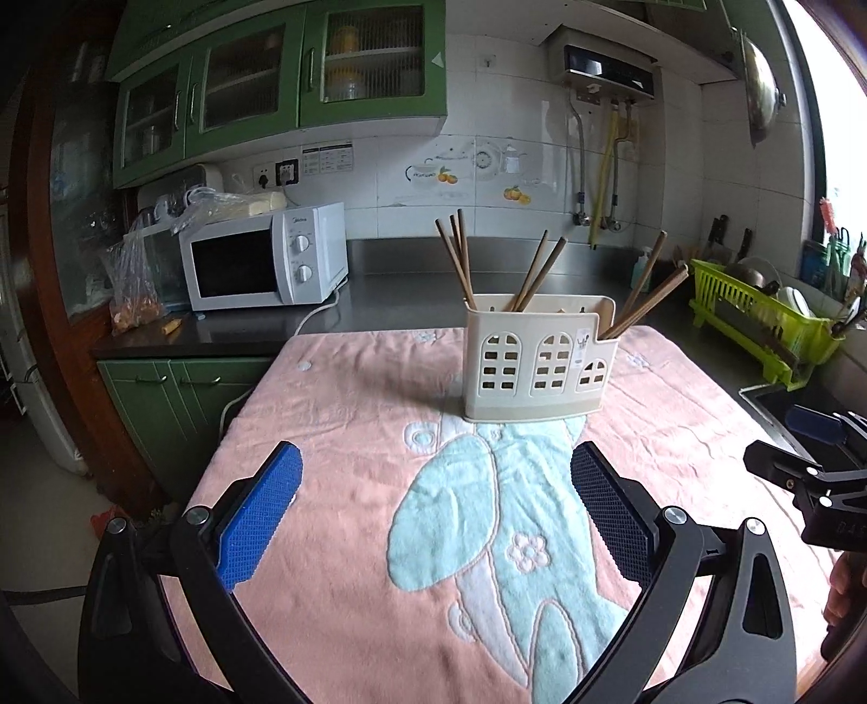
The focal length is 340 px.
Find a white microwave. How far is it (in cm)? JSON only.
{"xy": [281, 258], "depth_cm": 72.3}
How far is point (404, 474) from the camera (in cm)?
32.5
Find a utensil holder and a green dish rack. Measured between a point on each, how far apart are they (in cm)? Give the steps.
Utensil holder: pixel (540, 363), depth ≈ 36.6 cm
Green dish rack: pixel (711, 287), depth ≈ 66.0 cm
Gap in the image plane ≈ 64.5 cm
Depth gap = 66.0 - 36.6 = 29.4 cm
Straight-line distance = sqrt(gap in the image plane^2 + depth gap^2) = sqrt(64.5^2 + 29.4^2) = 70.9 cm
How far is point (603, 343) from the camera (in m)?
0.36
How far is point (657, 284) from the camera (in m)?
1.00
